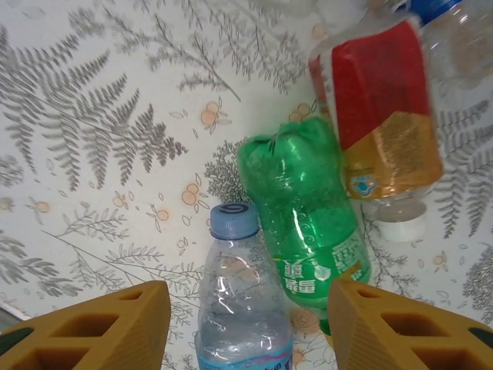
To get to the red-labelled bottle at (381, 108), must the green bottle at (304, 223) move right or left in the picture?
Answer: Right
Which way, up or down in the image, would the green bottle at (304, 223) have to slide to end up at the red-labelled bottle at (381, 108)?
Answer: Up
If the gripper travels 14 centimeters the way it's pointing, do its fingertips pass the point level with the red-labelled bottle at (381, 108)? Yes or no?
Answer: Yes
